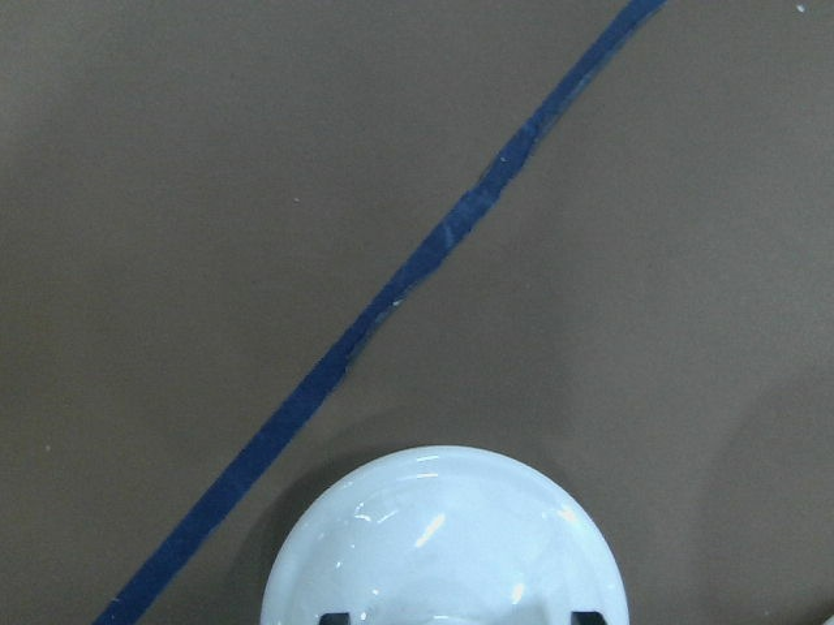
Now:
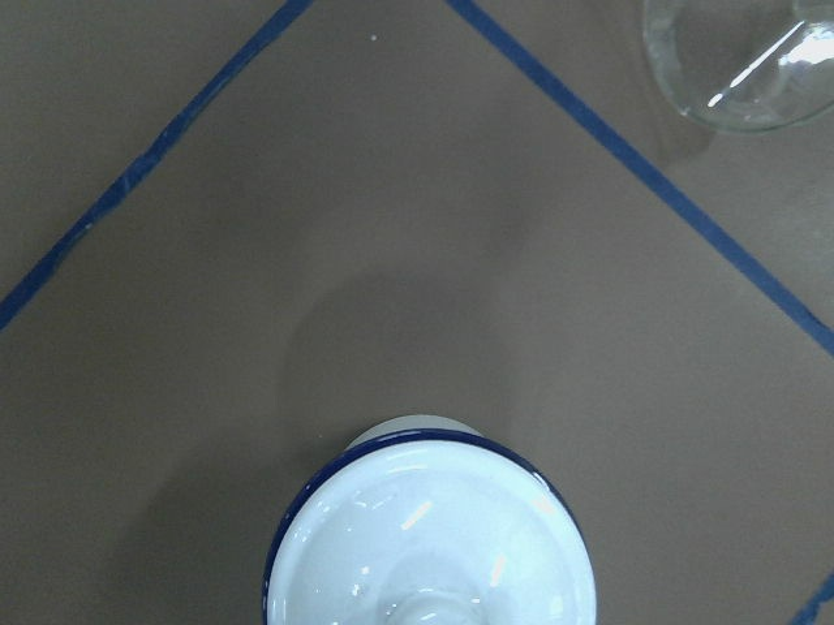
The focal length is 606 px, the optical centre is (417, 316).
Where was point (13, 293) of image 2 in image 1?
[288, 411]
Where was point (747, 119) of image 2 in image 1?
out of view
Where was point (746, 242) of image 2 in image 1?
out of view
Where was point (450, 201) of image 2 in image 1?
out of view
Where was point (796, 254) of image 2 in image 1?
out of view
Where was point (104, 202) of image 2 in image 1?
[422, 264]
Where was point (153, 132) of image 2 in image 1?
[489, 153]
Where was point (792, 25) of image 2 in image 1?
out of view
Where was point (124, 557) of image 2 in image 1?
out of view
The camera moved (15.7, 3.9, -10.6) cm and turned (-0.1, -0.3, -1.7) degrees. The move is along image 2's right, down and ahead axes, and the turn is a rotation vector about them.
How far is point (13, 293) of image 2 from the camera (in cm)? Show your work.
In image 1: (288, 411)
Lens distortion: small
Without the rotation = (288, 411) rotated by (0.1, 0.3, 1.7) degrees = (289, 406)
Disparity in x = 289 − 13 = 276 px
Pixels from centre = 289 − 417 = -128 px
Depth = (focal length × move right − pixels from centre × move ahead) / disparity = (606 × 15.7 − (-128) × (-10.6)) / 276 = (9514.2 − 1356.8) / 276 = 8157.4 / 276 = 29.6 cm
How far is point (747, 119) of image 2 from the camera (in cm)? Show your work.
In image 1: out of view, so can't triangulate
Estimated depth ≈ 30.6 cm
